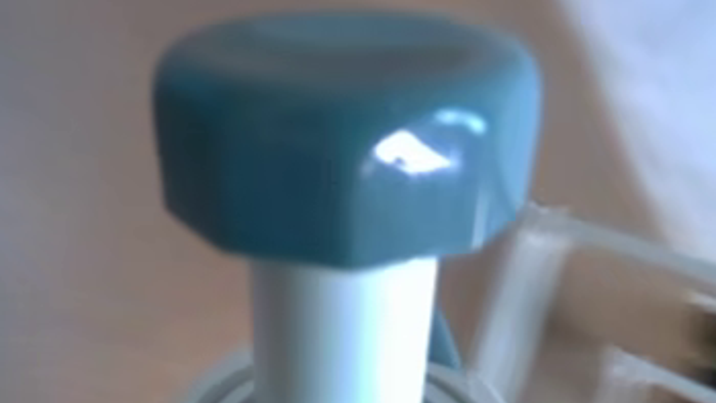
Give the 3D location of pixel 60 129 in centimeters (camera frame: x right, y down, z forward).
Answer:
(-9.5, -2.3, 20.7)

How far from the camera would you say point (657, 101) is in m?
0.604

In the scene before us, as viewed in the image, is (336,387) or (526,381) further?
(526,381)

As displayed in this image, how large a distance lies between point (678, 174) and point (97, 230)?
2.107 feet

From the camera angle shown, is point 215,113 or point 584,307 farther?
point 584,307

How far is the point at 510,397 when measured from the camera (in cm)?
51.9

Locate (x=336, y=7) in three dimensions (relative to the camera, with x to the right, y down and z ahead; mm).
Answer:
(-11, -91, 323)

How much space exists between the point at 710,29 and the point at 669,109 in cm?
11.1

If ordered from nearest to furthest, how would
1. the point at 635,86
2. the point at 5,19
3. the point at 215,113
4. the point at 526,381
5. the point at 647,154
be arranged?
the point at 215,113 → the point at 5,19 → the point at 526,381 → the point at 635,86 → the point at 647,154

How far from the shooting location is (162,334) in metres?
0.244

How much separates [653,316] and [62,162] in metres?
0.817

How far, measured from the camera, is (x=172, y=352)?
9.78 inches

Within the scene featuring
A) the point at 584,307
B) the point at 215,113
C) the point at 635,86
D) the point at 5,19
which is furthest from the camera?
the point at 584,307

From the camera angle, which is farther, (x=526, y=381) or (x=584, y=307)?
(x=584, y=307)

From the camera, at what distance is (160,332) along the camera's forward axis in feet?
0.798

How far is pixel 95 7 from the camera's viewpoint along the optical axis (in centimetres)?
21.6

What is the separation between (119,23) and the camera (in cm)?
22.3

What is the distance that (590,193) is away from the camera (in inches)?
24.77

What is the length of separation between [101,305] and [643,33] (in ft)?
1.520

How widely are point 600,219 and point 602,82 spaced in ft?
0.444

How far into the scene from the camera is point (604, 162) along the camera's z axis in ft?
2.141

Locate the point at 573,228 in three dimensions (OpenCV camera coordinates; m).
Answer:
(0.144, 0.019, 0.460)

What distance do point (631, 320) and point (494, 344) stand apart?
0.380 metres
